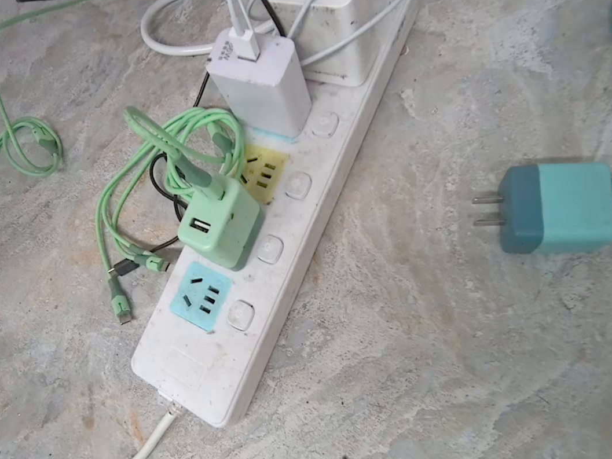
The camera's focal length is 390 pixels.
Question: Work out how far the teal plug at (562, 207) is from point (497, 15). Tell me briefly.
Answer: approx 14.6 cm

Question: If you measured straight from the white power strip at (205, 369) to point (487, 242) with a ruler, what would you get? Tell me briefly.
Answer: It's about 18.3 cm.

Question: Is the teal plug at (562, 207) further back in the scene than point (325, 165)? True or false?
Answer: false

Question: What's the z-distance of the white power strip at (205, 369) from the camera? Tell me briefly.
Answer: The white power strip at (205, 369) sits about 22.4 cm away.

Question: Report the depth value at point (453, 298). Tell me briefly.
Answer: About 23.8 cm.

